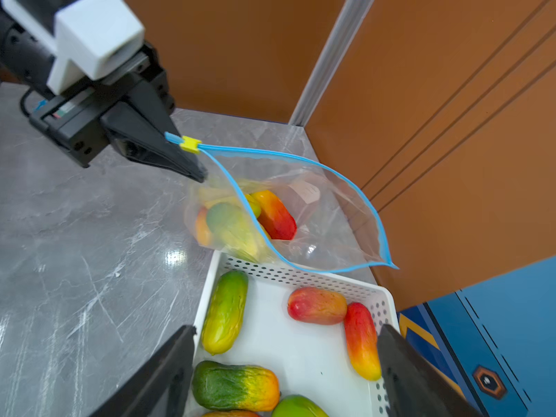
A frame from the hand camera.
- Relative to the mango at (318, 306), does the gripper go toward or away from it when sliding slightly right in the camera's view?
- toward
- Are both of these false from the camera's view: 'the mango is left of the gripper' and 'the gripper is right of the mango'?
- yes
